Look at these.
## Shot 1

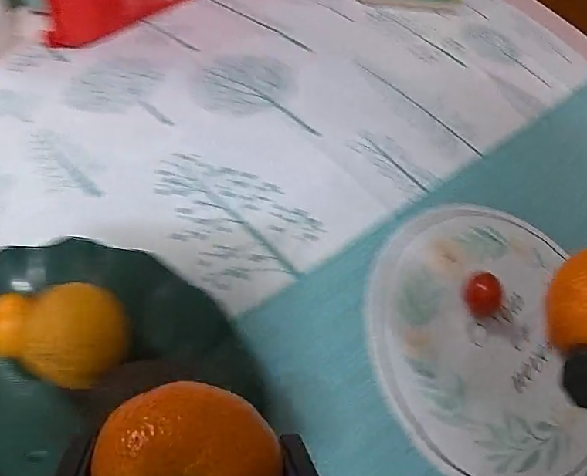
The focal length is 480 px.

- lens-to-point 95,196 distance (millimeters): 307
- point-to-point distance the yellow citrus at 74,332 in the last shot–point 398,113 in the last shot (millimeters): 314
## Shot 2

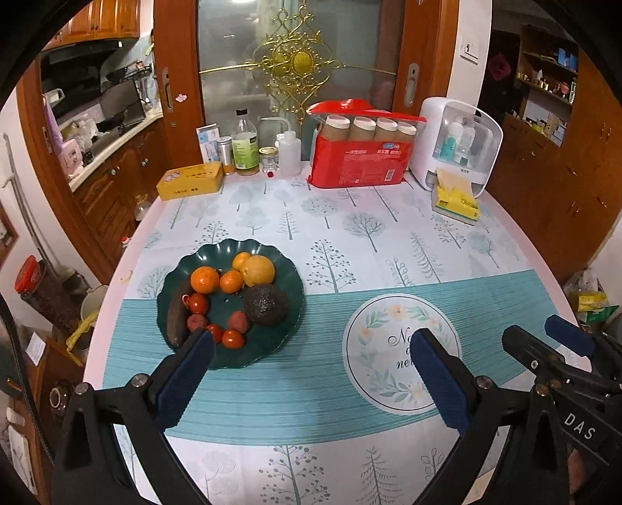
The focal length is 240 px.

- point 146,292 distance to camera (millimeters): 368
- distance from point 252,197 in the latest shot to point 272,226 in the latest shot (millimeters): 133
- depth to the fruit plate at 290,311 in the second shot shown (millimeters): 347
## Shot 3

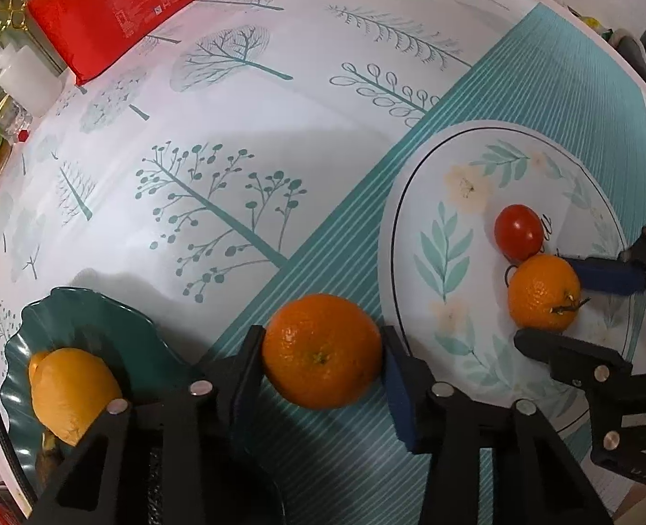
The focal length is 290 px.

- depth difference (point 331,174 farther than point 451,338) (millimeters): 24
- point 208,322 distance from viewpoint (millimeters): 132
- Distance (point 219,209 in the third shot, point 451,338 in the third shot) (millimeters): 134
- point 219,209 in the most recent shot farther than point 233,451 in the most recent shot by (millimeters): 85
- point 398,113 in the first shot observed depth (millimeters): 395
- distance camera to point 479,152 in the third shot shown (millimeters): 148
